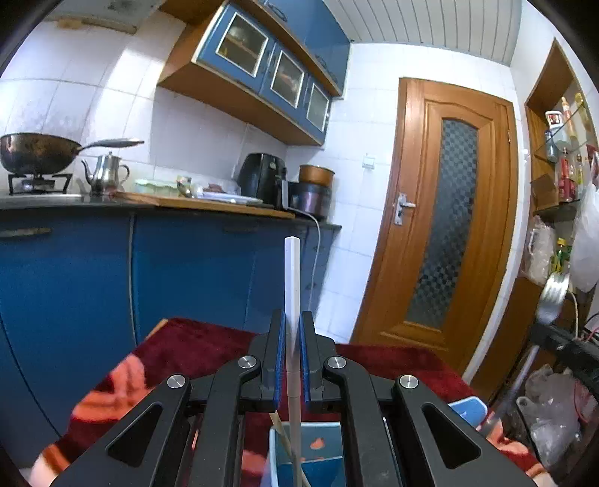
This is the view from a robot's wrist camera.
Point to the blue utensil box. (306,455)
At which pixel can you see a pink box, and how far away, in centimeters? There isn't a pink box in this view.
